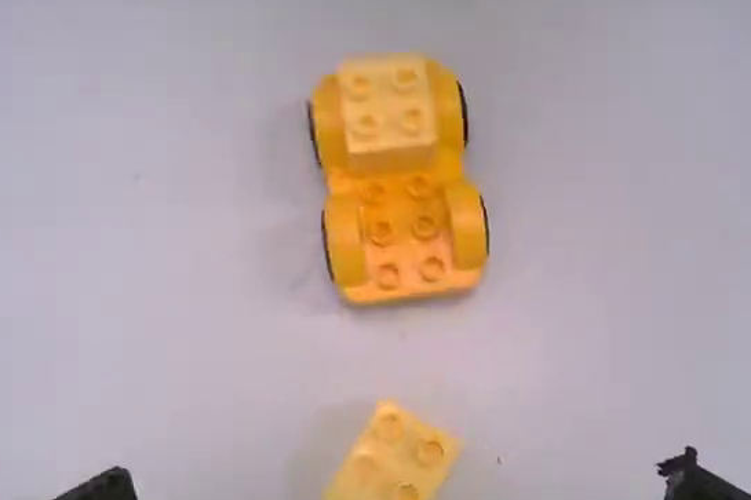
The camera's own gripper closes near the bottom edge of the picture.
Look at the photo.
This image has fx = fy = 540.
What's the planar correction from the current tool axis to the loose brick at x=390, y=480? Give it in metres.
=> left by 0.003 m, down by 0.061 m
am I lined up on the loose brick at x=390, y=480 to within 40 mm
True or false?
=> false
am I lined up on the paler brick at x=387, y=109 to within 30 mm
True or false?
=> false
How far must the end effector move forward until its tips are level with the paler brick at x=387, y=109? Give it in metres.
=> 0.132 m
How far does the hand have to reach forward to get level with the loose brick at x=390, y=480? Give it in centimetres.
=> 6.5 cm
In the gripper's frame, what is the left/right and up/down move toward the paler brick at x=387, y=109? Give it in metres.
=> left by 0.005 m, up by 0.049 m
